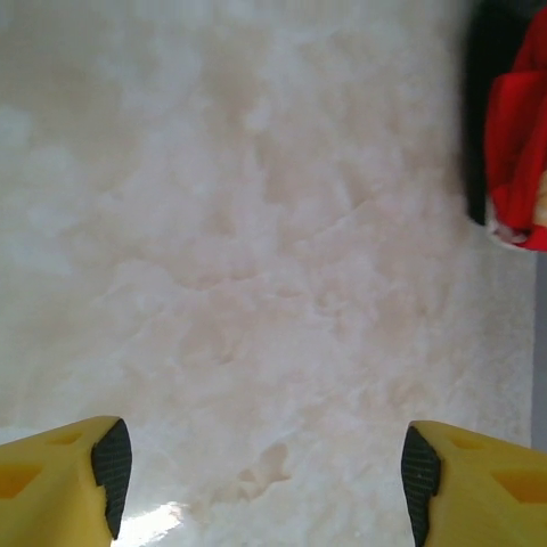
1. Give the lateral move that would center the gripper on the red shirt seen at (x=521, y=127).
Taken left-right from the claw, the red shirt seen at (x=521, y=127) is located 23.5 centimetres to the right.
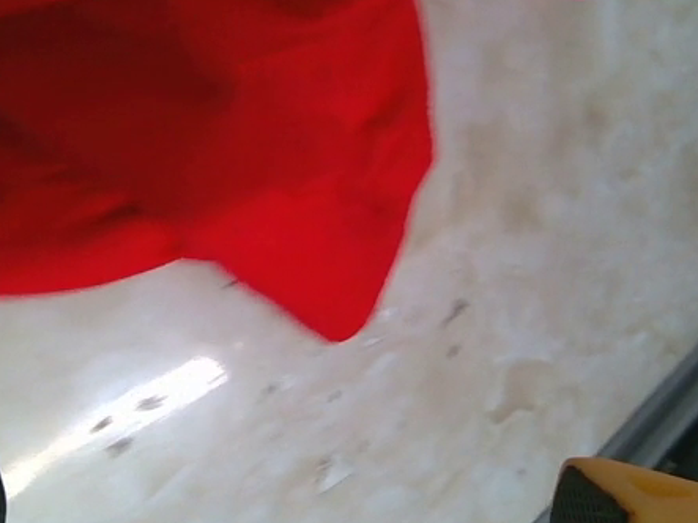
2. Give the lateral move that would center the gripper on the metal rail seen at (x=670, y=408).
Taken left-right from the claw, the metal rail seen at (x=670, y=408) is located 24.5 centimetres to the right.
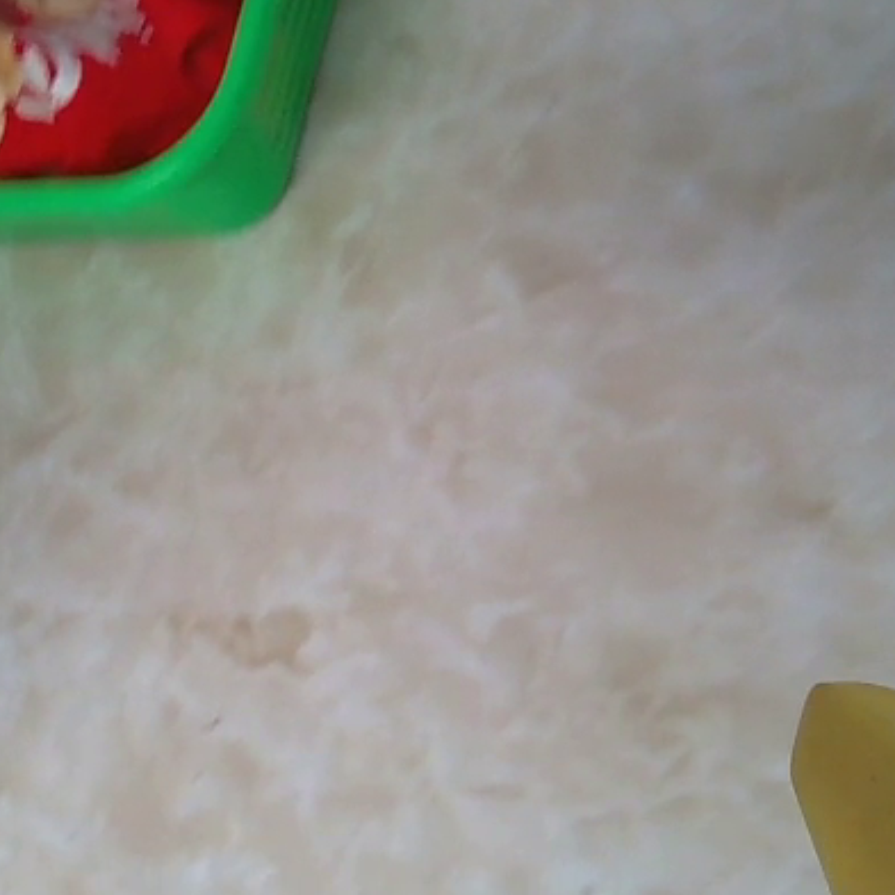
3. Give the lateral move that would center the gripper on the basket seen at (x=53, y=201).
Taken left-right from the claw, the basket seen at (x=53, y=201) is located 13.4 centimetres to the left.
